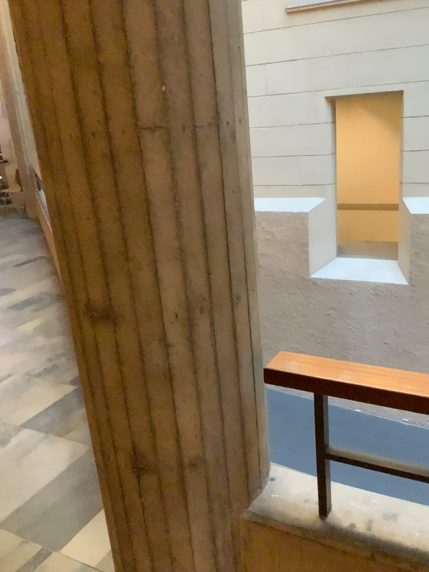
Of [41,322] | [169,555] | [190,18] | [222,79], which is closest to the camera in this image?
[190,18]

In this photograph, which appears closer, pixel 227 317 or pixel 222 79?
pixel 222 79

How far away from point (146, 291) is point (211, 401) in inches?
13.6

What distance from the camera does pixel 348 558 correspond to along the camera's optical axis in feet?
4.76

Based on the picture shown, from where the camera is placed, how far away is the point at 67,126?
4.04 ft

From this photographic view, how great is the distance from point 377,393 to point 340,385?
87mm

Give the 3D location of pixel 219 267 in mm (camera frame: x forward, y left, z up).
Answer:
(1357, -13, 45)

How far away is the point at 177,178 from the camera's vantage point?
4.11ft

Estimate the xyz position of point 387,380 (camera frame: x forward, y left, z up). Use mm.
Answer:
(1316, -411, -225)

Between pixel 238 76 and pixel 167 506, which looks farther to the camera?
pixel 167 506

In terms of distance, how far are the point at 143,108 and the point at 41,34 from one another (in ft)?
0.89

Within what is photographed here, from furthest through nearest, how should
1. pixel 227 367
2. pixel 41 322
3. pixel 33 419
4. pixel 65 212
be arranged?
1. pixel 41 322
2. pixel 33 419
3. pixel 227 367
4. pixel 65 212

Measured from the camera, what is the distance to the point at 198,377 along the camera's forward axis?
140 centimetres

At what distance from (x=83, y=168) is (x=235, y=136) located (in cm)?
35

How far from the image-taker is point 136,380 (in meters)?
1.40

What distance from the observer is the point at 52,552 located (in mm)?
2122

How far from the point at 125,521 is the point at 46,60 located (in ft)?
4.00

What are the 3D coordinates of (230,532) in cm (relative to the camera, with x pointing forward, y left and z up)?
(158, -4, -70)

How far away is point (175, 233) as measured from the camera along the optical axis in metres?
1.28

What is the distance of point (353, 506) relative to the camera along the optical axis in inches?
61.2

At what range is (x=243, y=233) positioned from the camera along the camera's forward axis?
1378 millimetres

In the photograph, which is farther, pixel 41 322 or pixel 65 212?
pixel 41 322

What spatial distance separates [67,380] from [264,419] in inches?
84.4
